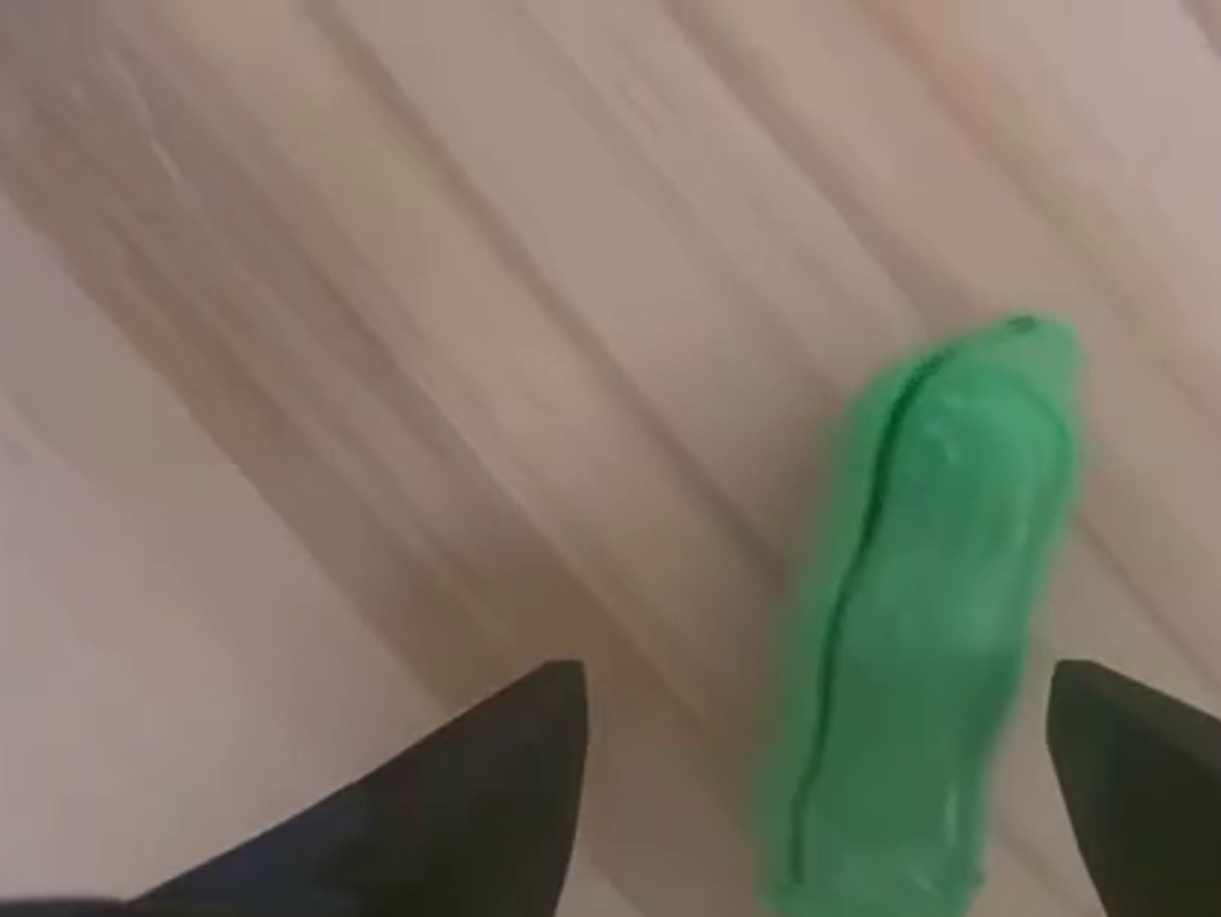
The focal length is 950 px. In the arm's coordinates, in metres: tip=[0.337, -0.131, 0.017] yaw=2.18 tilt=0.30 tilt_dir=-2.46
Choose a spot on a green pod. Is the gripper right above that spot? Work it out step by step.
Green pod: at (921, 646)
Where the gripper would land: (830, 674)
Gap right in the picture ≈ 0.011 m
Gap up in the picture ≈ 0.005 m
Picture right, in the arm's axes = (cos(yaw), sin(yaw)) = (cos(2.18), sin(2.18)) = (-0.572, 0.820)
Picture up, in the arm's axes = (-sin(yaw), cos(yaw)) = (-0.820, -0.572)
Move = gap right × picture right + gap up × picture up = 0.011 × (-0.572, 0.820) + 0.005 × (-0.820, -0.572) = (-0.010, 0.006) m
Goal = tip + move = (0.337, -0.131) + (-0.010, 0.006) = (0.327, -0.125) m
Length of the move = √((-0.010)² + 0.006²) = 0.012 m
Lined up (within 0.02 m)? 0.012 < 0.02, so yes
